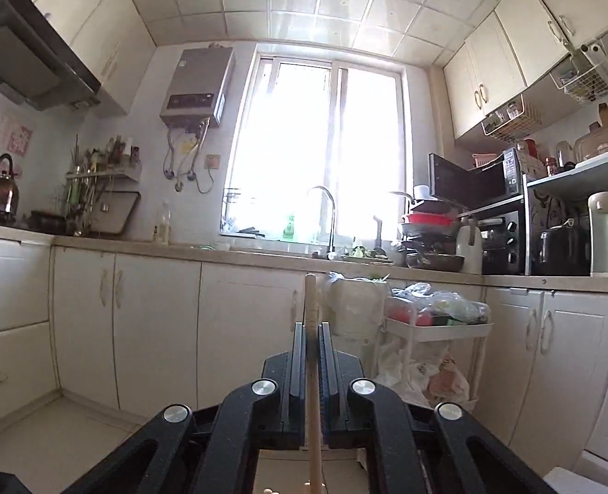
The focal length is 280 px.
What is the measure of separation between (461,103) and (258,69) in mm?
1410

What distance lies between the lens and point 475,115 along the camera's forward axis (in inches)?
52.35

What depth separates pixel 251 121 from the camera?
65.83 inches

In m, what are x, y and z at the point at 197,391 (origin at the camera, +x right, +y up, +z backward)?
(-0.403, -0.538, -0.910)

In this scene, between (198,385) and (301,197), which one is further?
(301,197)

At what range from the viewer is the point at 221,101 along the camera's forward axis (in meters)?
1.47

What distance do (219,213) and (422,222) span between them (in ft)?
3.46

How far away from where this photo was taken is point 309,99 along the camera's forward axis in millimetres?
1740

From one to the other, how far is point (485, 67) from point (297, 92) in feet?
4.10

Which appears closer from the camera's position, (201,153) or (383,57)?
(201,153)

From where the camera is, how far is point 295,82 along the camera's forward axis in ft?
5.77

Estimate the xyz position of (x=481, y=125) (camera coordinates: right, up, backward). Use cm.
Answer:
(103.6, 72.8, -131.7)

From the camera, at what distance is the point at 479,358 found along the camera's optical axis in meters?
0.81

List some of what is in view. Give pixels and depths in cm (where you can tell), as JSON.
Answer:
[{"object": "chopstick", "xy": [311, 375]}, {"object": "sink tap", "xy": [333, 222], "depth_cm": 146.3}, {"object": "white trolley", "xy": [438, 329], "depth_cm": 70.9}]

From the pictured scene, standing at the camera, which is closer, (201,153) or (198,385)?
(198,385)

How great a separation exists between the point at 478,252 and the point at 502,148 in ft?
2.63

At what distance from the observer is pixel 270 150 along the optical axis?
5.440 feet

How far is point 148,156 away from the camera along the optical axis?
1.48 m
